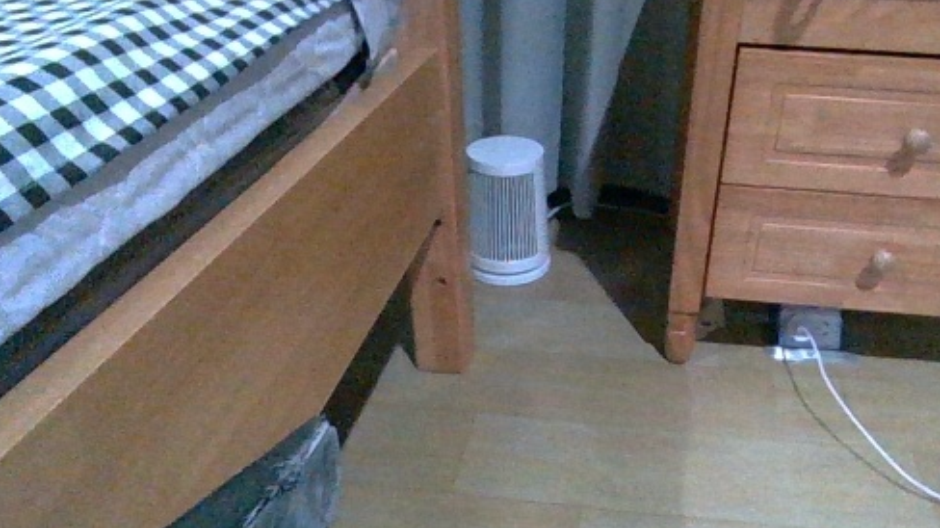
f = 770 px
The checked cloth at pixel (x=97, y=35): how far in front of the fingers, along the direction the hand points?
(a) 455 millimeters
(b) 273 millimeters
b

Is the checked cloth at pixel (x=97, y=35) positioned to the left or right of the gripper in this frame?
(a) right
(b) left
b

